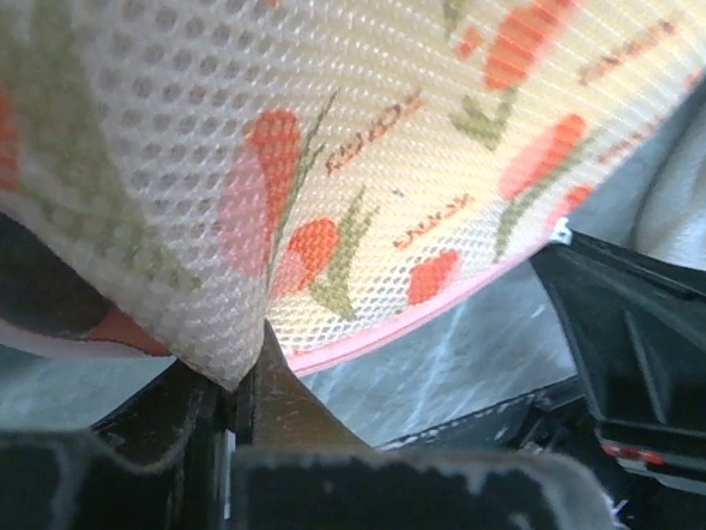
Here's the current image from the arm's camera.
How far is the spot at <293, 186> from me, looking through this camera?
10.4 centimeters
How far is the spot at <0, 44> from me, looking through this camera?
5.7 centimeters
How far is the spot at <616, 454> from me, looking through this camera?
25.2 centimeters
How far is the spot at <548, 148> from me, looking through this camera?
16.1 centimeters
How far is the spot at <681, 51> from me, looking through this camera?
16.7 centimeters
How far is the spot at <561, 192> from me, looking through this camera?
18.2 centimeters
